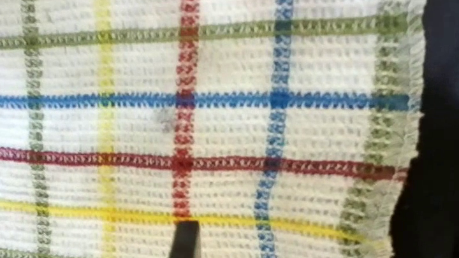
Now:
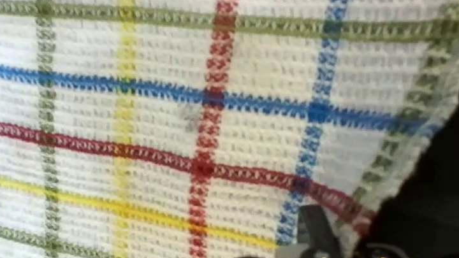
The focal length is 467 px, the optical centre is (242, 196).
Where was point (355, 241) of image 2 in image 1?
moved
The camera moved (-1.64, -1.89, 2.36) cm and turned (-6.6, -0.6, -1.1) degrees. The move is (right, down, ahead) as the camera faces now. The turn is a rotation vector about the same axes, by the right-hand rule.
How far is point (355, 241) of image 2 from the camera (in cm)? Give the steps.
Match in image 1: it moved, so can't triangulate
Depth by eye ≈ 14.2 cm
